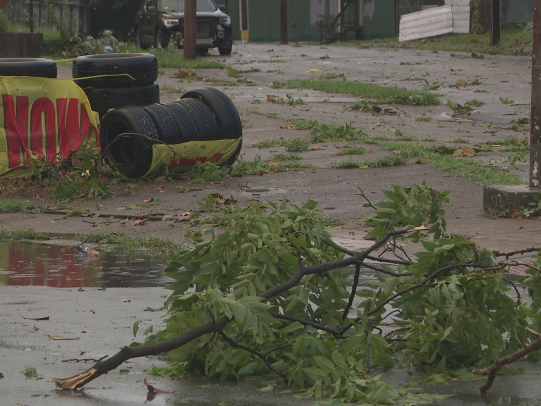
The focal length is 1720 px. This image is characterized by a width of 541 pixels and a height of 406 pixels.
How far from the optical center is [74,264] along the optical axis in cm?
1305

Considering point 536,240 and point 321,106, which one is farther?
point 321,106

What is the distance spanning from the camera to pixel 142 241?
14212mm

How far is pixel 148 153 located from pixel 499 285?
38.3 ft

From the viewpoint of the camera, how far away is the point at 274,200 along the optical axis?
17.3m

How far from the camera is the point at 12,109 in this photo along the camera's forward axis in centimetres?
1953

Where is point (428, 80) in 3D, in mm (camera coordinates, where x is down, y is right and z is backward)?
(-3013, 3883, -42149)

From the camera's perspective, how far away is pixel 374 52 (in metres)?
62.2

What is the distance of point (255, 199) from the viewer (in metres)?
17.1

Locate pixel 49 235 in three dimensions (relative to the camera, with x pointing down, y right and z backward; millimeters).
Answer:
(289, -1938, -15136)

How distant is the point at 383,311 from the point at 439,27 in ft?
216

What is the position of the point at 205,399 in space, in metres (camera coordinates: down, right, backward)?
(0.84, -0.28, -7.36)

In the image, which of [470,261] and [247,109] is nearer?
[470,261]

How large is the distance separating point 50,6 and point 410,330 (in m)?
49.7

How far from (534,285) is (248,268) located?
131 cm

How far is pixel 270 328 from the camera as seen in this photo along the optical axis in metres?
7.91

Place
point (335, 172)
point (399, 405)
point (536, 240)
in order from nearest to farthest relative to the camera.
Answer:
point (399, 405)
point (536, 240)
point (335, 172)

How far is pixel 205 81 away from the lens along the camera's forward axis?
41.4m

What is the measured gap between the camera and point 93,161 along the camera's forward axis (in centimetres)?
1903

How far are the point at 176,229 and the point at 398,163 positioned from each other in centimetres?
607

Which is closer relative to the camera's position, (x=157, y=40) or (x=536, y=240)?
(x=536, y=240)

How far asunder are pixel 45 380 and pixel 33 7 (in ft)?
167

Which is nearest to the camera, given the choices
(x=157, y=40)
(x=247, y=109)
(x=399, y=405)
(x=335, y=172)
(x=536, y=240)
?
(x=399, y=405)
